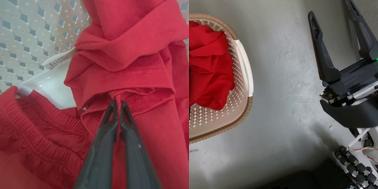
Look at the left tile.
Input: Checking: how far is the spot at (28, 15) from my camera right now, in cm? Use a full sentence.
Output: From the lens, the spot at (28, 15) is about 9.4 centimeters away.
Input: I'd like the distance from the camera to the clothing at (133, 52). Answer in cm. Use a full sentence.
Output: The depth of the clothing at (133, 52) is 8.8 centimeters.
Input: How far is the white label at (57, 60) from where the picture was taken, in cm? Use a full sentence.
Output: The white label at (57, 60) is at a depth of 15.0 centimeters.
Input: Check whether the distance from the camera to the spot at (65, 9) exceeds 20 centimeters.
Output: No.
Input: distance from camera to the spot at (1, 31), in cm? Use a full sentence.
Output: The spot at (1, 31) lies at roughly 9.4 centimeters from the camera.
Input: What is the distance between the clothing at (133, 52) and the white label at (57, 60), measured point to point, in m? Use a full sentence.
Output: Measured in 3D, the distance from the clothing at (133, 52) to the white label at (57, 60) is 0.091 meters.
